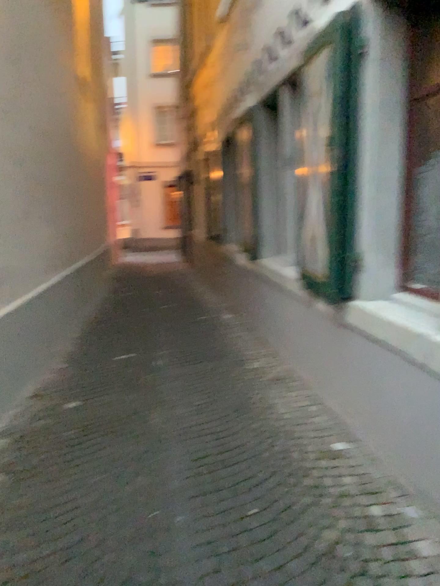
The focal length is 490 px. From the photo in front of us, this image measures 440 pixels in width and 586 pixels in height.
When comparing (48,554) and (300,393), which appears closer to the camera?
(48,554)

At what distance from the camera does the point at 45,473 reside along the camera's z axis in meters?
2.49

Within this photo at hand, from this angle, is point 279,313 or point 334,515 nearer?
point 334,515

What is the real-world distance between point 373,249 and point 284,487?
1.31 metres

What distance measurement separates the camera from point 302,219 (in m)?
2.86

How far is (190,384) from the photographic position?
3902 mm

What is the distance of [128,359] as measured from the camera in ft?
15.0

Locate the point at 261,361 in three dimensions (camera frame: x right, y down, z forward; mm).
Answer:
(370, 659, 4258)

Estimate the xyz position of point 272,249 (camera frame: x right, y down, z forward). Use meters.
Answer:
(0.46, -0.31, 4.12)

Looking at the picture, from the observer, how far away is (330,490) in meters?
2.29

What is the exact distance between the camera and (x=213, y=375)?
161 inches

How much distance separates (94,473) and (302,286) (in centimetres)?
155

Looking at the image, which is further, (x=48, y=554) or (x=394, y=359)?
(x=394, y=359)

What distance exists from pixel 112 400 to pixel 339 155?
231 cm

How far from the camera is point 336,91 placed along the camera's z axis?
2502mm

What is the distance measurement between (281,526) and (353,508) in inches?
13.3

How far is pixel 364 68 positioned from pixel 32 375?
3319 millimetres

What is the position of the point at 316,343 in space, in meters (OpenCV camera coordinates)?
(0.61, 0.36, 3.04)

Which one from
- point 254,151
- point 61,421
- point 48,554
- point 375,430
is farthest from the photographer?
point 254,151

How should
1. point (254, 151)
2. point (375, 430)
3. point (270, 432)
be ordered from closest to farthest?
point (375, 430)
point (270, 432)
point (254, 151)

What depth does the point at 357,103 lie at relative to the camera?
249cm

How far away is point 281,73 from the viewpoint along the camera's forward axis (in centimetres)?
333

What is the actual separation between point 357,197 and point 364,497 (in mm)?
1480
